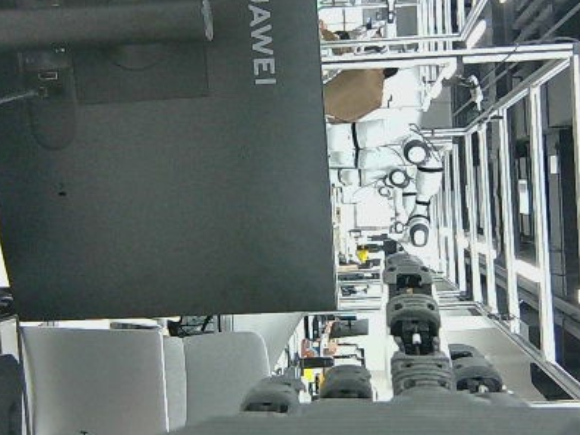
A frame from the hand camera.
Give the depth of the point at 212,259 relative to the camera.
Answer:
693mm.
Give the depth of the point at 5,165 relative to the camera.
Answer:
710mm.
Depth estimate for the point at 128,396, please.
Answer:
815mm.
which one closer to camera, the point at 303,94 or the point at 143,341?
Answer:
The point at 303,94.
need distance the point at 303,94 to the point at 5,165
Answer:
310mm.
